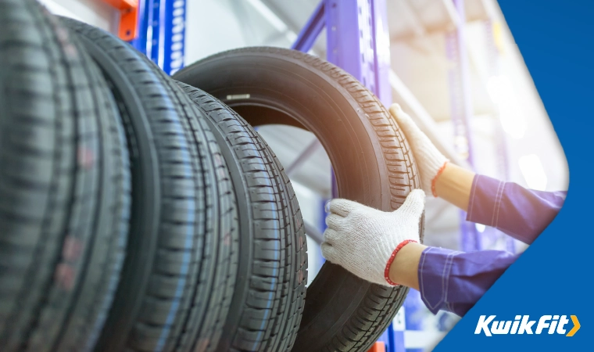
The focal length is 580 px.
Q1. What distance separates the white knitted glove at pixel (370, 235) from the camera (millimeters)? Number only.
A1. 947

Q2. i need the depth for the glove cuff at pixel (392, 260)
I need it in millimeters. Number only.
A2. 925

